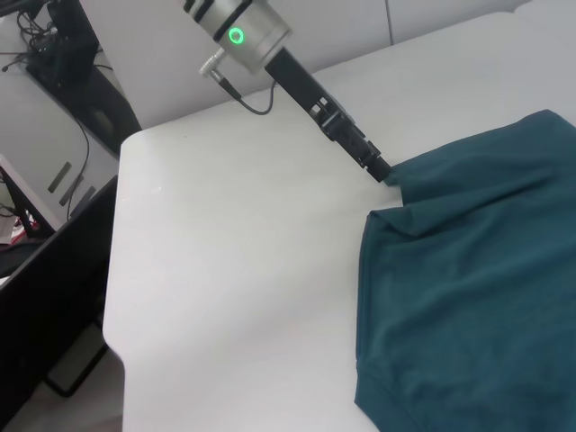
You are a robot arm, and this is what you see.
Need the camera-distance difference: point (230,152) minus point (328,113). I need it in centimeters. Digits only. 23.5
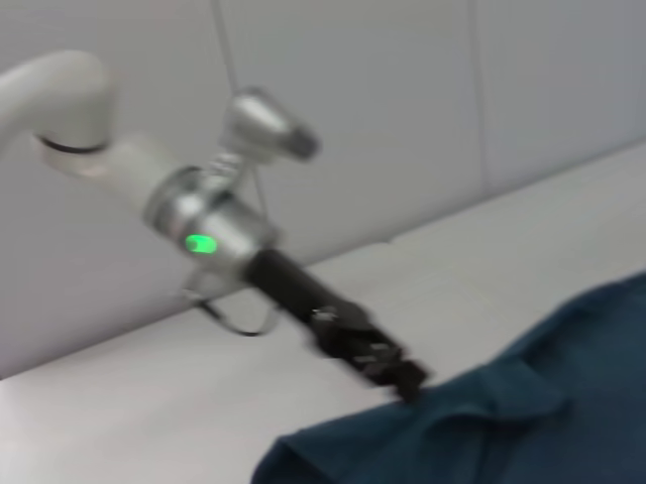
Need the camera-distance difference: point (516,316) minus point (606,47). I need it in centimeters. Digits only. -37.1
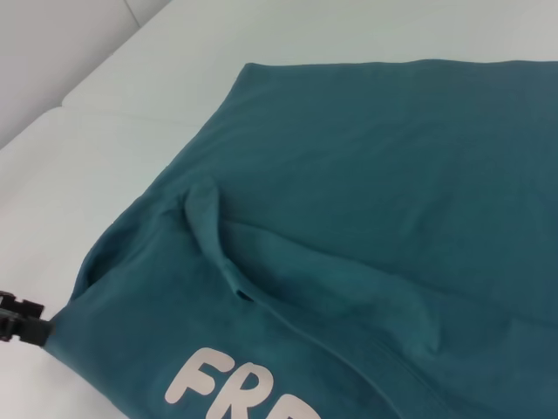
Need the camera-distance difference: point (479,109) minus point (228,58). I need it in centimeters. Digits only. -25.3
